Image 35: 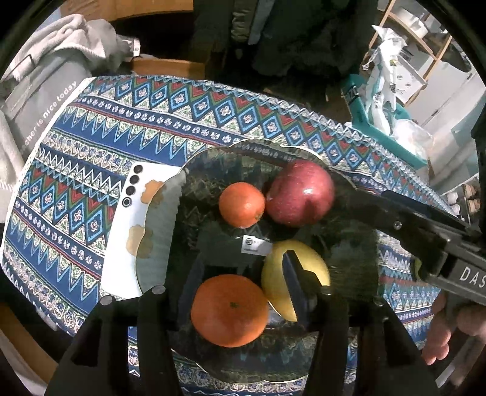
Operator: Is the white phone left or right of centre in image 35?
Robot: left
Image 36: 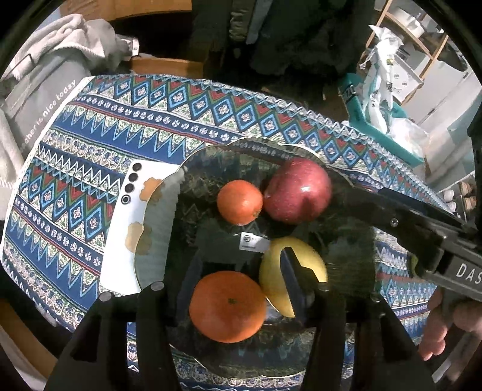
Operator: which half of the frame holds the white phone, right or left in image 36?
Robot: left
